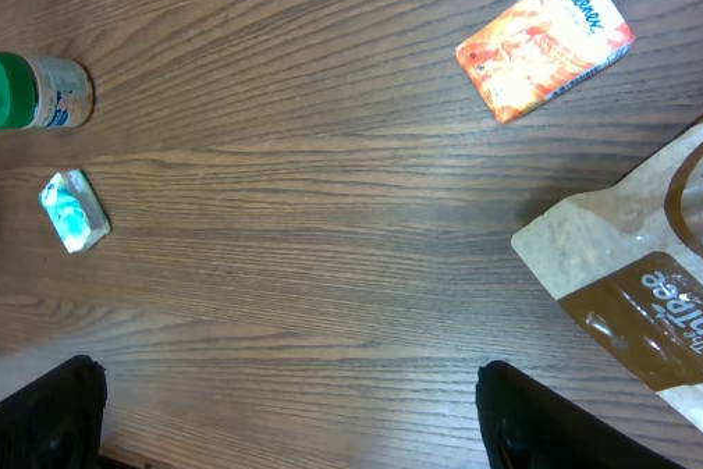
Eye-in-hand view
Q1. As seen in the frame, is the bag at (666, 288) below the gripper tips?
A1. No.

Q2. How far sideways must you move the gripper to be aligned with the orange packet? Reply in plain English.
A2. The left-right offset of the orange packet with respect to the end effector is 129 millimeters to the right.

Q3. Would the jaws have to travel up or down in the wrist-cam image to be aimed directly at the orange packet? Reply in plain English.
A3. In image space, the end effector points at the orange packet after moving up.

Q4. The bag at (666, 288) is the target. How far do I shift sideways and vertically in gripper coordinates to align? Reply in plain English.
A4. The in-plane displacement from the gripper axis to the bag at (666, 288) amounts to 176 millimeters to the right and 50 millimeters down.

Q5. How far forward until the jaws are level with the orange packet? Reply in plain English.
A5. Looking down the gripper's axis, the fingertips are behind the orange packet by 186 millimeters.

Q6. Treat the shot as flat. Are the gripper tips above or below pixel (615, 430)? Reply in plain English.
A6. In the shot, the gripper tips are above pixel (615, 430).

